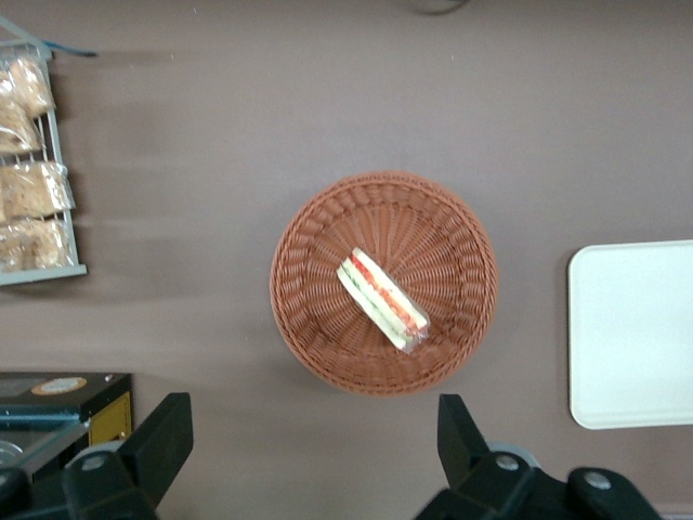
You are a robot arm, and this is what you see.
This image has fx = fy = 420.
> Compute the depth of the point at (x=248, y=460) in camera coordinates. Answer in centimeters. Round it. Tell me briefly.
The point at (x=248, y=460) appears at a camera distance of 62cm.
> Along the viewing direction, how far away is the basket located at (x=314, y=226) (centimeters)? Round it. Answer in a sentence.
From the lens, the basket located at (x=314, y=226) is about 56cm away.
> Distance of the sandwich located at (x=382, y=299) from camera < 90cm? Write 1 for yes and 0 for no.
1
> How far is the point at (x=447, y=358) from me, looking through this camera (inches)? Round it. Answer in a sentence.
The point at (x=447, y=358) has a depth from the camera of 22in.
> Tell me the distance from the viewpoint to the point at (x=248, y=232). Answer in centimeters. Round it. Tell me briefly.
The camera is separated from the point at (x=248, y=232) by 60cm.
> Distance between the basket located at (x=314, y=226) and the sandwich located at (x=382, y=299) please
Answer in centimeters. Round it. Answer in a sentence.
Going straight from the basket located at (x=314, y=226) to the sandwich located at (x=382, y=299) covers 14cm.
